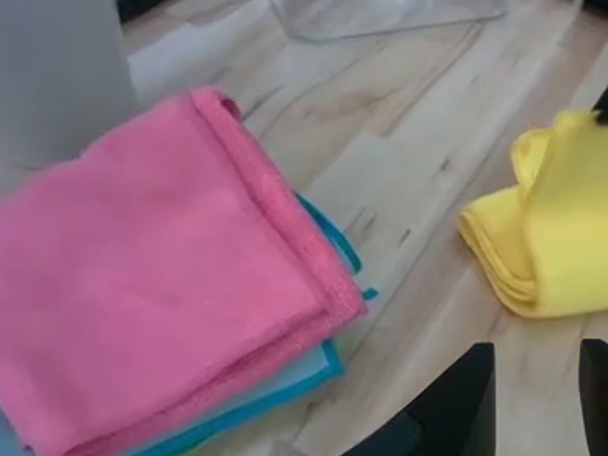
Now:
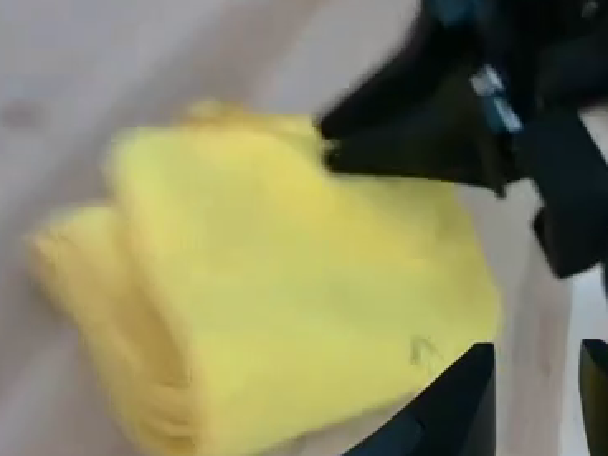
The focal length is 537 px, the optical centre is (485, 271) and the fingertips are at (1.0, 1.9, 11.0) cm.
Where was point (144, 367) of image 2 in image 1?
[508, 272]
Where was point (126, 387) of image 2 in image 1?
[500, 282]
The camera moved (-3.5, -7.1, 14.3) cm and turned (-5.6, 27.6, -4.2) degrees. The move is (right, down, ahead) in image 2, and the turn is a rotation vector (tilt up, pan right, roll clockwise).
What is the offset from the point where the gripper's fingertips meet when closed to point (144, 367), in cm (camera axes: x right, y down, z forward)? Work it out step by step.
Match in image 1: (508, 272)
Lens distortion: small
Without the rotation = (508, 272) rotated by (5.6, -27.6, 4.2) degrees = (234, 207)
Disparity in y = 207 - 367 = -160 px
Pixels from centre = 207 - 271 = -64 px
Depth = (focal length · move down - pixels from centre · move ahead) / disparity = (537 · (-7.1) - (-64) · 14.3) / (-160) = (-3812.7 - (-915.2)) / (-160) = -2897.5 / (-160) = 18.1 cm
Right of the camera = (x - centre x) · depth / focal length = (144 - 485) · 18.1 / 537 = -11.5 cm
Down from the camera = (y - centre y) · depth / focal length = (367 - 271) · 18.1 / 537 = 3.2 cm
From the fingertips = (right, down, depth) - fingertips = (-11.5, 3.2, 18.1) - (1.0, 1.9, 11.0) = (-12.5, 1.3, 7.1) cm
Would closing now pinch that exact spot? no
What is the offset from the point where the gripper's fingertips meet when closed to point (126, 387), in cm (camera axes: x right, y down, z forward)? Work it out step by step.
Match in image 1: (500, 282)
Lens distortion: small
Without the rotation = (500, 282) rotated by (5.6, -27.6, 4.2) degrees = (224, 217)
Disparity in y = 217 - 387 = -170 px
Pixels from centre = 217 - 271 = -54 px
Depth = (focal length · move down - pixels from centre · move ahead) / disparity = (537 · (-7.1) - (-54) · 14.3) / (-170) = (-3812.7 - (-772.2)) / (-170) = -3040.5 / (-170) = 17.9 cm
Right of the camera = (x - centre x) · depth / focal length = (126 - 485) · 17.9 / 537 = -12.0 cm
Down from the camera = (y - centre y) · depth / focal length = (387 - 271) · 17.9 / 537 = 3.9 cm
From the fingertips = (right, down, depth) - fingertips = (-12.0, 3.9, 17.9) - (1.0, 1.9, 11.0) = (-13.0, 2.0, 6.9) cm
Would closing now pinch that exact spot? no
